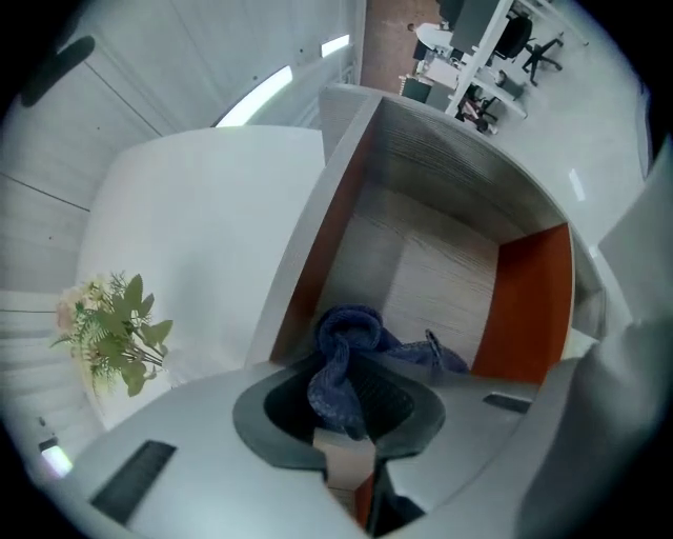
1. From where this photo was taken, how far away is pixel x=196, y=291? Measure in millimeters. Leave out the unit.
207
2. How far does the camera sit from the dark blue terry cloth at pixel x=344, y=357? Measure in millimeters. Leave out the unit.
95
3. how far is pixel x=302, y=255 from pixel x=196, y=342 in real life
Measure in millimeters. Leave out the unit.
272
4. farther from camera: pixel x=263, y=251 or pixel x=302, y=255?
pixel x=263, y=251
5. Tell me how far into the scene pixel x=288, y=234 sits, measured from the camera. Measure in millimeters. Leave out the unit.
216
6. What is the distance between the camera and pixel x=196, y=342? Measure in millimeters. Leave out the unit.
195
7. Ranking pixel x=297, y=184 and pixel x=446, y=155 by distance from the camera, which comes out farther?
pixel x=297, y=184
8. Can you measure pixel x=196, y=291 to the dark blue terry cloth at pixel x=344, y=357? Measure in millimeters. Leave out the unit.
259
